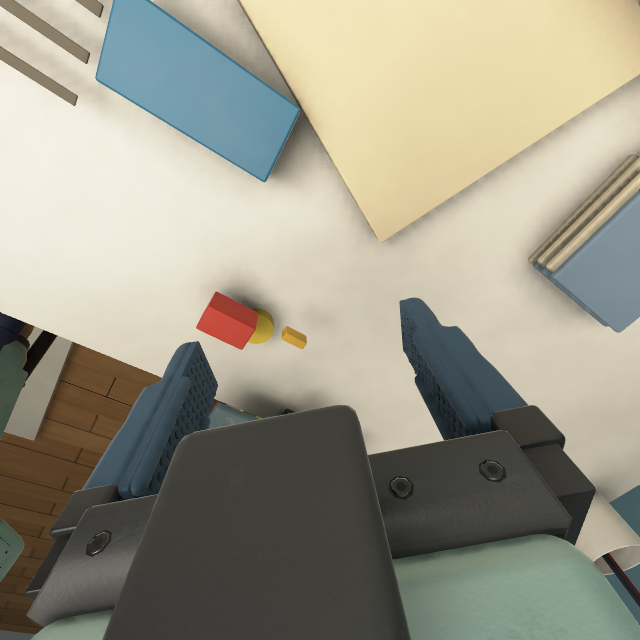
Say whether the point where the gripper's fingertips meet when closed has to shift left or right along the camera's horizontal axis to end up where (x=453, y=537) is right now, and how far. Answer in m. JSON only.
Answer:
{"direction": "right", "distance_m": 0.030}

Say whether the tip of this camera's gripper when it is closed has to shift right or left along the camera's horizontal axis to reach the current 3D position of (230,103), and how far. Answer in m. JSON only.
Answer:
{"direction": "left", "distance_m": 0.057}

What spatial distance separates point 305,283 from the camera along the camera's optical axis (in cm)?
36.1

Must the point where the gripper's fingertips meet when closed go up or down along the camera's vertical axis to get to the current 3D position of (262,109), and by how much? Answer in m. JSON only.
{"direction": "up", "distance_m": 0.167}

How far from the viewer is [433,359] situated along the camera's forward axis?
110mm

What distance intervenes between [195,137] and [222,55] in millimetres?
56

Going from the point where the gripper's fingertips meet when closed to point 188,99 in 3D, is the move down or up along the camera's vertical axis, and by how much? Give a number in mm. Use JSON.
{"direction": "up", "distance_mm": 170}

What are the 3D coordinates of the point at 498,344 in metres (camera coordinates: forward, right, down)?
(0.425, 0.235, 0.032)

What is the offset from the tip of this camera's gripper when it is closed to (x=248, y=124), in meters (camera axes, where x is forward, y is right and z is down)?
(0.084, -0.046, -0.158)

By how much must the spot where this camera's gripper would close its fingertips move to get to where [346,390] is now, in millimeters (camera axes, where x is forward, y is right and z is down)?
(286, 44, 85)

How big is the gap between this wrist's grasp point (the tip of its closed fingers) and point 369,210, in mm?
193

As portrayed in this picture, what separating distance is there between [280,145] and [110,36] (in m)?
0.12

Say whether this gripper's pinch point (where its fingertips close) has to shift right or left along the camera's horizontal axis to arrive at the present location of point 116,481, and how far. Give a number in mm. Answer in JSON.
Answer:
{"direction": "left", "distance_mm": 48}

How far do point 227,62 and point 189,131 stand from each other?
53 millimetres

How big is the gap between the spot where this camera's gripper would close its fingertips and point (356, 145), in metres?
0.20

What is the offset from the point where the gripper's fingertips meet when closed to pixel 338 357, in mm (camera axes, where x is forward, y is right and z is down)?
(258, 31, 36)

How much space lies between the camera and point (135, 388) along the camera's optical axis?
1354 millimetres

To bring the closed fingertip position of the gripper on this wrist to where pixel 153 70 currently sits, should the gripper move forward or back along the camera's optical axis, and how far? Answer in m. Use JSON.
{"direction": "forward", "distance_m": 0.064}

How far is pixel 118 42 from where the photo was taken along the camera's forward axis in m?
0.21

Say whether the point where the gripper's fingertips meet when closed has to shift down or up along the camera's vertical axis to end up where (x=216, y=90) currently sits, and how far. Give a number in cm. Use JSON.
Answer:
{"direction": "up", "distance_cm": 17.5}
